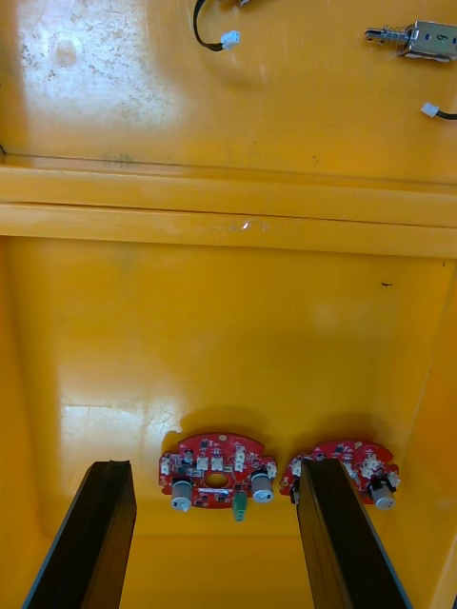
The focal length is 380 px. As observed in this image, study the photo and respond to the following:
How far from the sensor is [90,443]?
289 mm

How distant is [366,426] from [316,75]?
0.824 ft

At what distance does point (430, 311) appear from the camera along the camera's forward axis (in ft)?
0.866

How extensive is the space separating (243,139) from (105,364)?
17.8 centimetres

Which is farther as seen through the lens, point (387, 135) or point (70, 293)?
point (70, 293)

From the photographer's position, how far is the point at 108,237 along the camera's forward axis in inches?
6.87

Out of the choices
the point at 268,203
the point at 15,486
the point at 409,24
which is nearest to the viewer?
the point at 268,203

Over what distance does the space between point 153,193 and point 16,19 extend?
13.2cm

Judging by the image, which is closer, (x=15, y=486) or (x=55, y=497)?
(x=15, y=486)

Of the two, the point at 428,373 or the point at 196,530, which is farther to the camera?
the point at 196,530

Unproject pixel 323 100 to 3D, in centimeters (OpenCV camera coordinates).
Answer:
(6.1, -11.4, 21.7)

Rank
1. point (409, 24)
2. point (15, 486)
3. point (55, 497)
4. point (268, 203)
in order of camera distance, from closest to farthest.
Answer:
point (268, 203) < point (409, 24) < point (15, 486) < point (55, 497)

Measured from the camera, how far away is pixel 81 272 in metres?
0.244

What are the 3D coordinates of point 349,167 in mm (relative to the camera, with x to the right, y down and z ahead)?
(81, -79, 230)

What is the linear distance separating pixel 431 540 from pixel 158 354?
0.244 m

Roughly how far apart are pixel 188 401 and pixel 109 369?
6.3 centimetres

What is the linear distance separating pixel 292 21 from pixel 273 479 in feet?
1.040

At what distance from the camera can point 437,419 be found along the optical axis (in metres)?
0.270

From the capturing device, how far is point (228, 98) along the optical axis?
0.705 feet

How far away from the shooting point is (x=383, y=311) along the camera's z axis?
26.2cm

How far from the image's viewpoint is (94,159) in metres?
0.223

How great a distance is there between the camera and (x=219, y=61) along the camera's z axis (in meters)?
0.208

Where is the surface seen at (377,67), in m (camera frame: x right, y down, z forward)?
(0.091, -0.131, 0.212)
